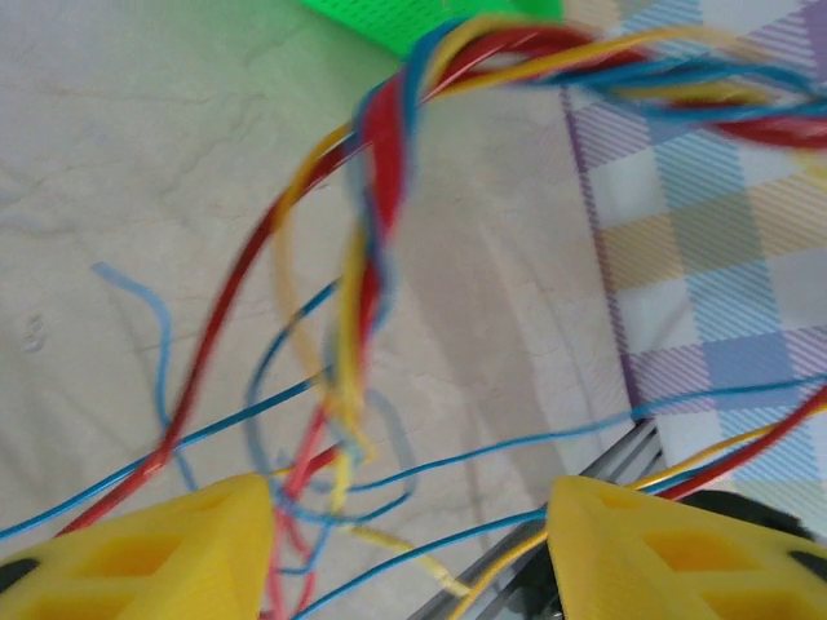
Query: Is the closest approach of the TCP's axis to the green basket at pixel <394, 25> within 4 centimeters? True or false?
Result: false
Query: What is the forward (approach-axis) distance from the jaw tips to the green basket at pixel <394, 25>, in centimetres?
Result: roughly 28.4 centimeters
